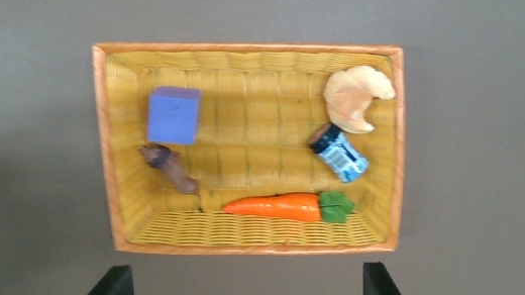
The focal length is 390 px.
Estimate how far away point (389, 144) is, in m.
0.54
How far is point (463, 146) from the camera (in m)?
0.59
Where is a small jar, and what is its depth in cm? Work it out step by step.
Pixel: (328, 140)
Opposite edges: (317, 130), (359, 175)
Size in the image = sqrt((359 - 317)^2 + (175 - 130)^2) = 62 px
Physical size ≈ 8.6 cm
Distance from the camera = focal length * physical size / size in the image = 390 * 8.6 / 62 = 54.1 cm
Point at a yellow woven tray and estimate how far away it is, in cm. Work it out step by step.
Pixel: (264, 105)
Opposite edges: (102, 149), (403, 149)
Size in the image = 403 - 102 = 301 px
Physical size ≈ 39.7 cm
Distance from the camera = focal length * physical size / size in the image = 390 * 39.7 / 301 = 51.4 cm
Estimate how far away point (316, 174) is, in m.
0.58
